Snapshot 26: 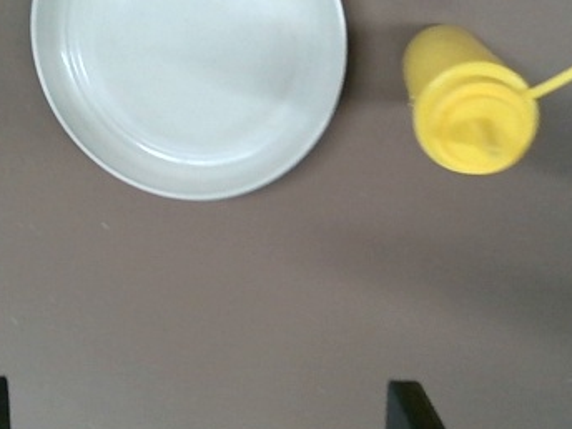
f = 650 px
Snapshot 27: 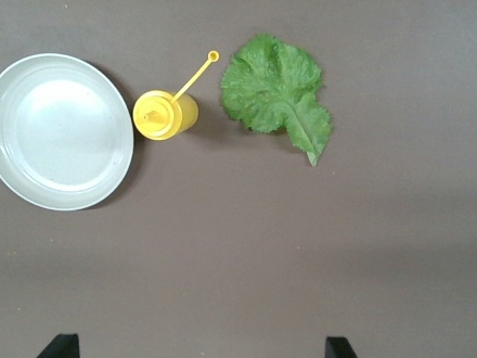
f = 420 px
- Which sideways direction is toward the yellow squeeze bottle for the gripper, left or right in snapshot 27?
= left
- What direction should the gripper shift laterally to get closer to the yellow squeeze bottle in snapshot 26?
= right
